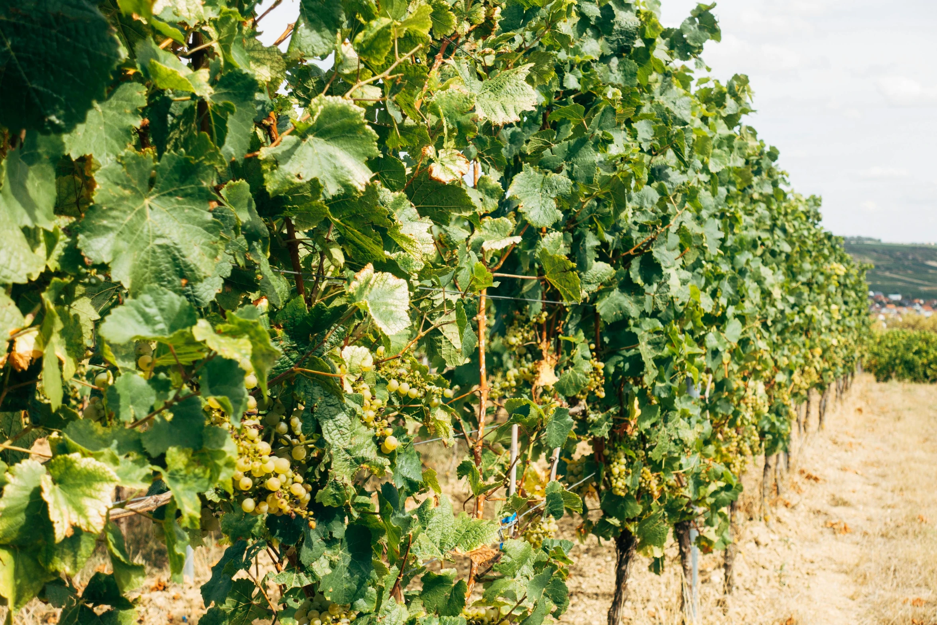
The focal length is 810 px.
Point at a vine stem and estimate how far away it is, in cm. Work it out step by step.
Pixel: (480, 424)
Opposite edges: (469, 595), (485, 288)
Apparent size = sqrt((485 - 469)**2 + (595 - 288)**2) = 307 px
Actual size ~ 52.5 cm
Depth = focal length * actual size / apparent size = 810 * 52.5 / 307 = 138.5 cm
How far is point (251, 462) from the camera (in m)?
0.755
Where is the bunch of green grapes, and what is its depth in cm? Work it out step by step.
Pixel: (269, 475)
Opposite edges: (239, 428), (310, 526)
Apparent size = sqrt((310 - 239)**2 + (526 - 428)**2) = 121 px
Actual size ~ 11.9 cm
Depth = focal length * actual size / apparent size = 810 * 11.9 / 121 = 79.7 cm
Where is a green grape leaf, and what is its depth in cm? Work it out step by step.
Pixel: (153, 221)
Opposite edges: (108, 165), (201, 279)
Apparent size = sqrt((201 - 108)**2 + (279 - 165)**2) = 147 px
Actual size ~ 12.2 cm
Depth = focal length * actual size / apparent size = 810 * 12.2 / 147 = 67.2 cm
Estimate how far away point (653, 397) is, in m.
1.955
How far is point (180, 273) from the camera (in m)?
0.679
